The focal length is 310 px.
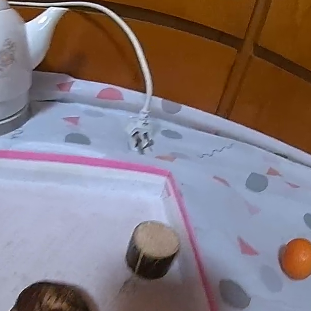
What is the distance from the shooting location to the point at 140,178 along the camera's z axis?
0.947 ft

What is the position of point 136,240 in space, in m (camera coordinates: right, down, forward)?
(-0.013, 0.058, 0.208)

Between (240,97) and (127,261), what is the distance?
36.2 cm

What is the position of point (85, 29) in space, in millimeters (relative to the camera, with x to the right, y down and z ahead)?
(-93, -191, 428)

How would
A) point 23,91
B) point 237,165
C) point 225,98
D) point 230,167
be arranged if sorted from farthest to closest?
point 225,98 → point 237,165 → point 230,167 → point 23,91

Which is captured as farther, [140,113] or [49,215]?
[140,113]

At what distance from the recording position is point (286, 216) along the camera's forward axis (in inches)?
14.51

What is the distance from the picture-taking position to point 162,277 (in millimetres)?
217

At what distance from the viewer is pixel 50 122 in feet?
1.267

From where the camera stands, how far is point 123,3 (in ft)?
1.356

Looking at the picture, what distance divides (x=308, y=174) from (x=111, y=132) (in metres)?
0.335

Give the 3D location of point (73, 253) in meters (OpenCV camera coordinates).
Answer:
(-0.060, 0.070, 0.212)

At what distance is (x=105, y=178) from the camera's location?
283 millimetres

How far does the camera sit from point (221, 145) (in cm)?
45.8

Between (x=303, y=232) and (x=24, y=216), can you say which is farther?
(x=303, y=232)

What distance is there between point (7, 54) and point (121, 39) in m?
0.184

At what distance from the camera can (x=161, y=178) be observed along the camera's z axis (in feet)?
0.954

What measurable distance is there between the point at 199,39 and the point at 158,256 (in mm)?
351

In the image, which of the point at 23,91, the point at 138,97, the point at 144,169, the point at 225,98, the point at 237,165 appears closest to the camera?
the point at 144,169

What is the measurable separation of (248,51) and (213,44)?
0.058m

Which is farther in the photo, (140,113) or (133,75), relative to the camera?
(133,75)

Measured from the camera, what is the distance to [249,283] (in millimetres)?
243

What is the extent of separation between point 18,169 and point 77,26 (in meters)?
0.262
